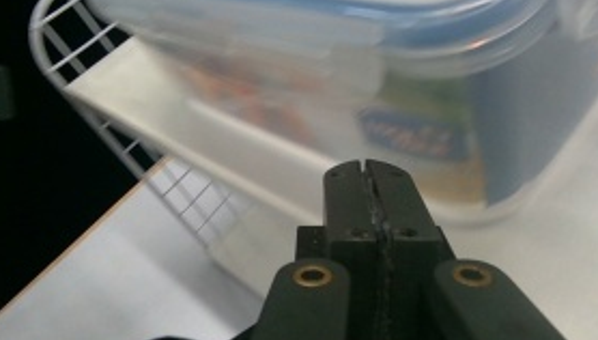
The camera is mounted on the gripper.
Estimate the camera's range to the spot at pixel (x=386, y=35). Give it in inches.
3.6 inches

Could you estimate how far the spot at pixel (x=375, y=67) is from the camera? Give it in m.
0.099 meters

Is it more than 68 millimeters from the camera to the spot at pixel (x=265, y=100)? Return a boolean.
true

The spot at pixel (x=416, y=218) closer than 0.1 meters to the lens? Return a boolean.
true

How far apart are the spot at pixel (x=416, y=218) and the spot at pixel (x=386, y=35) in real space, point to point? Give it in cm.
3.6 centimeters

